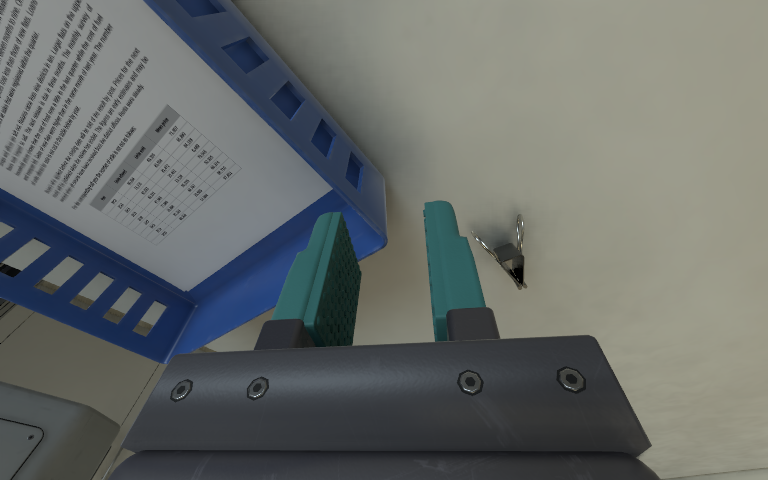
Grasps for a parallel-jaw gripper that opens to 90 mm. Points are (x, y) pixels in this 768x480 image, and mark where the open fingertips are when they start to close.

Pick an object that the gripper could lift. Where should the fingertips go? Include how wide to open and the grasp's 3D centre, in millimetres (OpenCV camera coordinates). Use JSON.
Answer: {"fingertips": [[504, 210], [513, 281]], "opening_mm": 75, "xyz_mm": [94, 7, 229]}

